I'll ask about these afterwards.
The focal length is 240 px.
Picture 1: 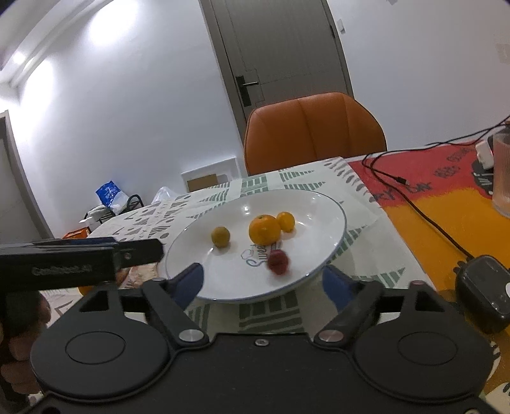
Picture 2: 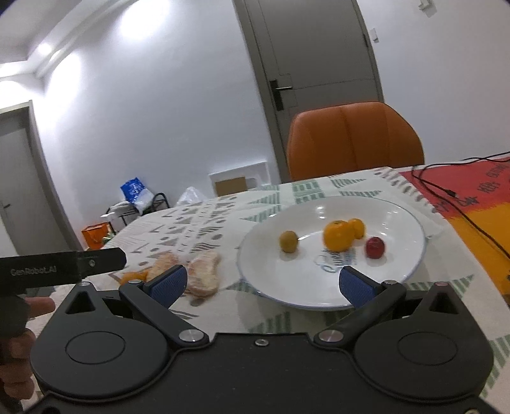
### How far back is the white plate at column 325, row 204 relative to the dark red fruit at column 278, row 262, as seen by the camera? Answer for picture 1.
0.05 m

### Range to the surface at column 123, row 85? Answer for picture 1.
1.47 m

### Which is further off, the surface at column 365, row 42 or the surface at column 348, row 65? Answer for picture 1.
The surface at column 348, row 65

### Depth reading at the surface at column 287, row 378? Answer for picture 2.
0.04 m

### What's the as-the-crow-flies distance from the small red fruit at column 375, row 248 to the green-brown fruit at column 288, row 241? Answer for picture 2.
0.10 m

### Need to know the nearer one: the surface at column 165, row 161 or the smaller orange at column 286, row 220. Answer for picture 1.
The smaller orange at column 286, row 220

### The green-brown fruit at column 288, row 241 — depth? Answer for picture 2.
0.29 m

